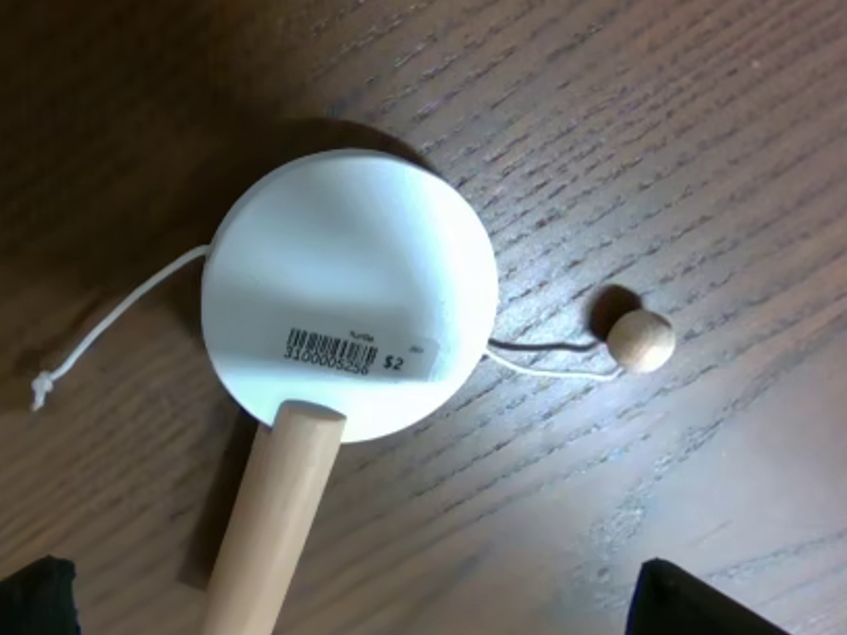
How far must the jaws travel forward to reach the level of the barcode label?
Approx. 2.9 cm.
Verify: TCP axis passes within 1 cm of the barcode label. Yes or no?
No.
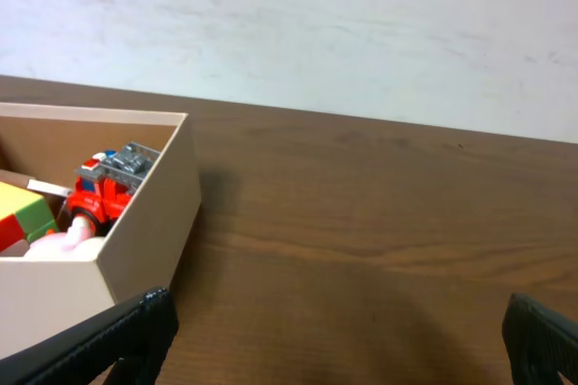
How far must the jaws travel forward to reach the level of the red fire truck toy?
Approx. 18.7 cm.
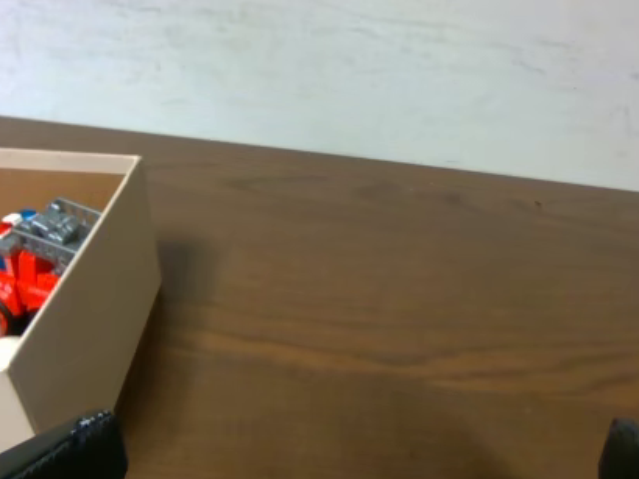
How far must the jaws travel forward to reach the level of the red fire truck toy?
Approx. 18.7 cm.
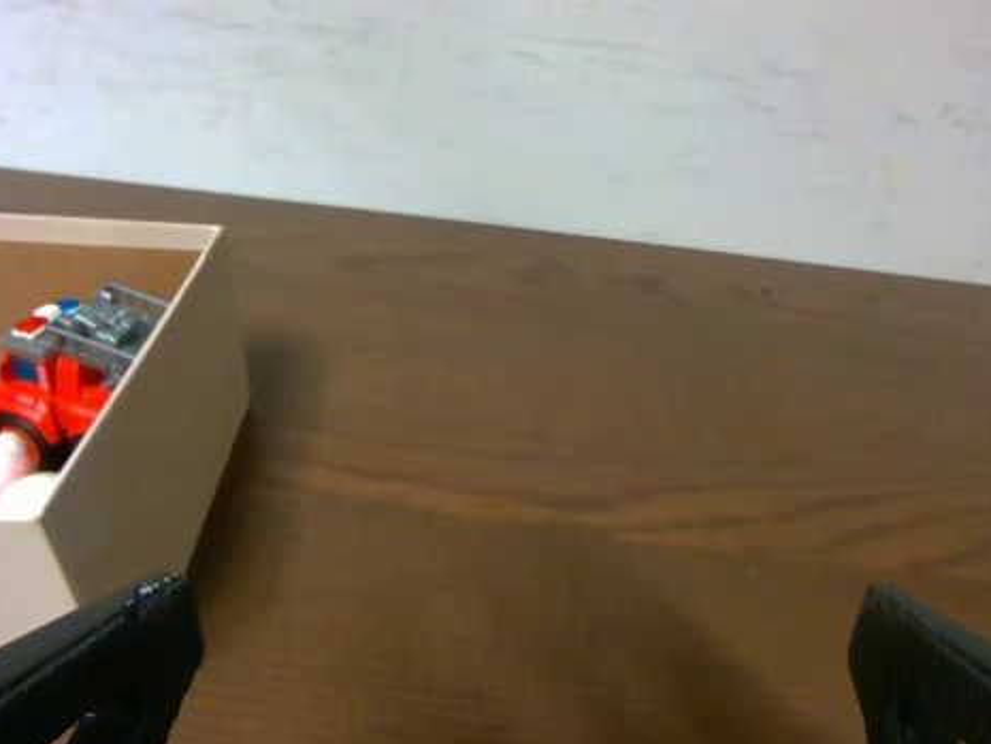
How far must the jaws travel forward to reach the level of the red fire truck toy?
Approx. 18.8 cm.
